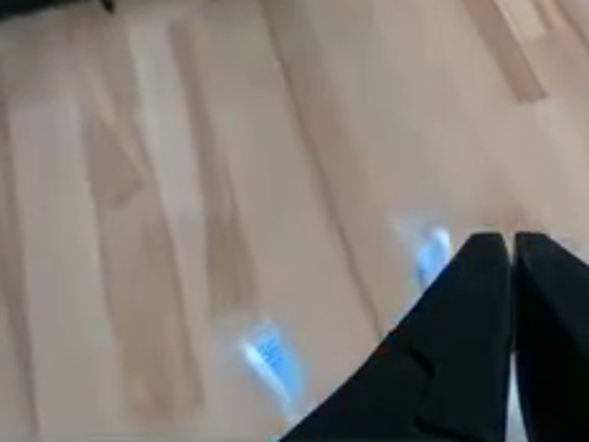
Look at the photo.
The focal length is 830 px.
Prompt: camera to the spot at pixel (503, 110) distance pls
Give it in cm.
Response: It's roughly 54.7 cm from the lens.

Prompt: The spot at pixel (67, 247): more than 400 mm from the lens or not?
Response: Yes

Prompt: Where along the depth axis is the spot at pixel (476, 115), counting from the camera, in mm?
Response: 549 mm from the camera.

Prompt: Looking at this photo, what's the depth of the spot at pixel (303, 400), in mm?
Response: Approximately 471 mm.

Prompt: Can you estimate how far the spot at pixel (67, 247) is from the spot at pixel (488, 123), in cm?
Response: Estimated: 27.8 cm.

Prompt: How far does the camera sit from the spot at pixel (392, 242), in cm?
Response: Maybe 51.1 cm.

